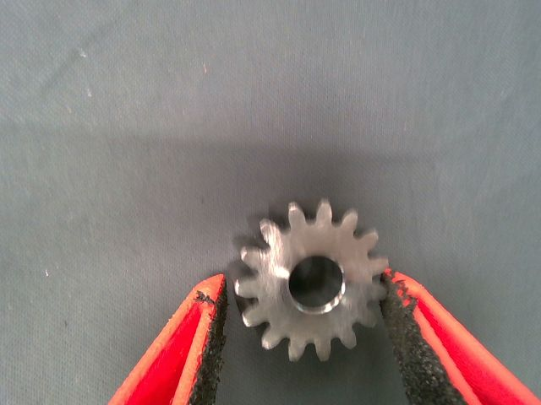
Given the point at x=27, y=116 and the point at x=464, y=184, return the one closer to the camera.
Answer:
the point at x=27, y=116
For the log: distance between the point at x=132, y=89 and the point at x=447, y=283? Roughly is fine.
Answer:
5 in
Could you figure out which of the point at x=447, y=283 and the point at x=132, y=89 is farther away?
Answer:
the point at x=447, y=283
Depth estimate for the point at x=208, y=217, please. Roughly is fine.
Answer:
4 in
